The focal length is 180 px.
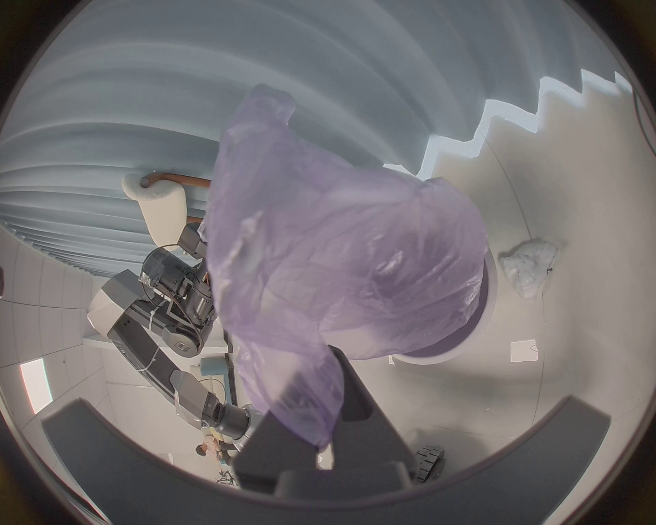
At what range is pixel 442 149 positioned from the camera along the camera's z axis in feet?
1.328

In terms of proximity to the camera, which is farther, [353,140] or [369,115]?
[353,140]

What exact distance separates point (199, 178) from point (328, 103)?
1.388ft

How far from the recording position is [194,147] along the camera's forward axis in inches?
14.74

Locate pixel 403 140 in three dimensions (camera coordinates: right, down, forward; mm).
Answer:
(189, -303, 366)

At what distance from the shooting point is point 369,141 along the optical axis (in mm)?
372

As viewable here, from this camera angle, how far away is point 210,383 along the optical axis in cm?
263.7

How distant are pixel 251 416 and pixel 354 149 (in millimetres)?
782

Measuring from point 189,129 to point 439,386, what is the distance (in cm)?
85.5

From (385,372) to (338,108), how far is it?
687 millimetres

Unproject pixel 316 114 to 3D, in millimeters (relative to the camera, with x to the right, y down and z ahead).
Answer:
(-24, -335, 329)

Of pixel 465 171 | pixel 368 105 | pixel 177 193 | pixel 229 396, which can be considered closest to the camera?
pixel 368 105

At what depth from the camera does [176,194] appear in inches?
16.14

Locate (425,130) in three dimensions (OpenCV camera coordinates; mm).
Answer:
(277, -370, 385)

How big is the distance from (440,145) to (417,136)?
0.095 m

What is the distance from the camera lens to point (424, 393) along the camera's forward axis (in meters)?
0.371

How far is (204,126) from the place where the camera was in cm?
28.4

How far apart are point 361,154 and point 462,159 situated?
295 mm

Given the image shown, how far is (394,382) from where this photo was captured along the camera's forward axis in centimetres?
45.0

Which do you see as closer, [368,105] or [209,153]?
[368,105]

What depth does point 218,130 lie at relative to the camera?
0.999ft

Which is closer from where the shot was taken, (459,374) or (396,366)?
(459,374)

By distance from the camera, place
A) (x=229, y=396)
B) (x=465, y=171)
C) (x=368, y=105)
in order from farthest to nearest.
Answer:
(x=229, y=396)
(x=465, y=171)
(x=368, y=105)
